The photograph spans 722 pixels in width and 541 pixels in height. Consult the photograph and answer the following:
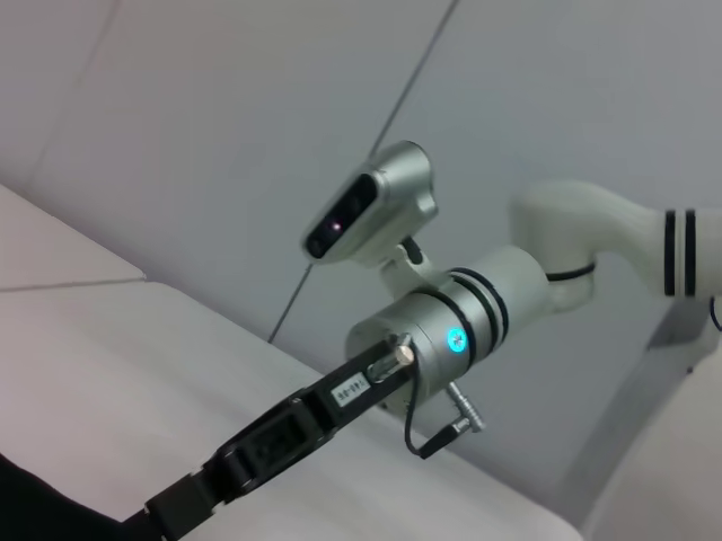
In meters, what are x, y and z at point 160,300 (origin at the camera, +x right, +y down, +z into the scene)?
(-0.220, 0.030, 0.791)

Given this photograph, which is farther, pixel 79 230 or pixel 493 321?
pixel 79 230

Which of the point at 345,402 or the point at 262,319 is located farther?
the point at 262,319

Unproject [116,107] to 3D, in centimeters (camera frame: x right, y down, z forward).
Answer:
(-30.2, -21.4, 88.5)

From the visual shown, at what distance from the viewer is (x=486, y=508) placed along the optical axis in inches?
27.25

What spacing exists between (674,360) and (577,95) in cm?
135.5

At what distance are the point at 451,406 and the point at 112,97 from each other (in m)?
0.579

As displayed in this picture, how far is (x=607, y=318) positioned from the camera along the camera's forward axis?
0.805 metres

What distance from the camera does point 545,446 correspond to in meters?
0.823

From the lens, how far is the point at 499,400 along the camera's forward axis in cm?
83.0

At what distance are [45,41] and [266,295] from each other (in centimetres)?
43.4

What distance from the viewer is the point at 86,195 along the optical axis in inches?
35.35

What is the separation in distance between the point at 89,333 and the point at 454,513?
0.364 meters

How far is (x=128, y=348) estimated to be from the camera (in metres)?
0.610

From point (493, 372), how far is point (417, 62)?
0.382 m

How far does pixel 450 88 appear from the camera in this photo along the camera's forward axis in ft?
2.669

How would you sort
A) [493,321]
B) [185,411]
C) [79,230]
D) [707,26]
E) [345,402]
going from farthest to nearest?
[79,230]
[707,26]
[185,411]
[493,321]
[345,402]

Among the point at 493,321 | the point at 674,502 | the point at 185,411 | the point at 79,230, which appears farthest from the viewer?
the point at 674,502

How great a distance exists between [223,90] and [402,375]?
22.38 inches

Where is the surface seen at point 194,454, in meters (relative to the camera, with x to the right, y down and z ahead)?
(-0.112, 0.128, 0.491)

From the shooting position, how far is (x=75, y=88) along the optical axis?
89.1 centimetres

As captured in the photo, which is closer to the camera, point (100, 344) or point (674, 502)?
point (100, 344)

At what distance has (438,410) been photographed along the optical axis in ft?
2.757
